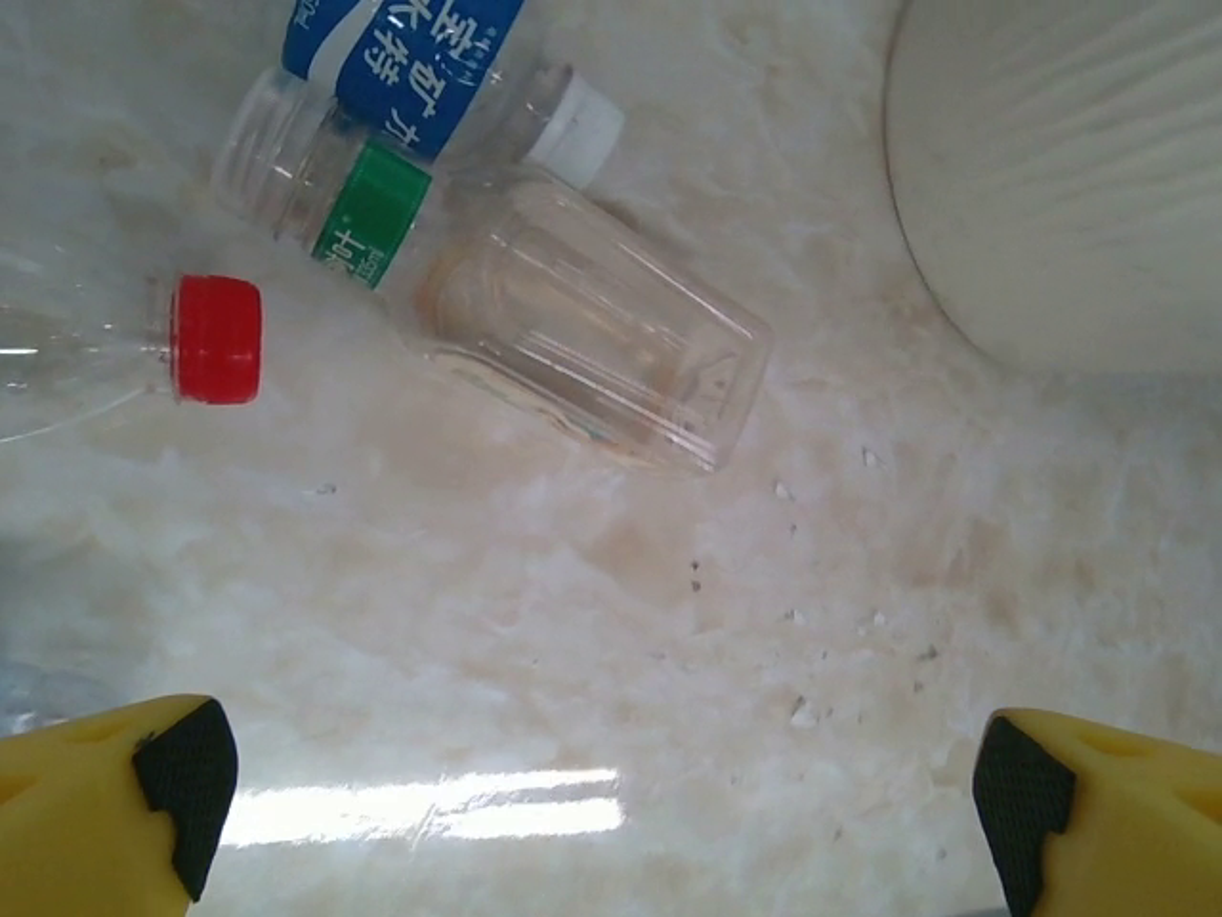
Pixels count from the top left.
Prompt: Suppose a light puff of air blows the bottle at (524,287) slightly toward the camera's right. Do the bottle at (524,287) and the red cap at (218,310) end up closer together or further apart?
Response: further apart

Prompt: If a robot misplaced the red cap at (218,310) onto the bottle at (524,287)'s location, which direction in the image fixes it, right or left?
Response: left

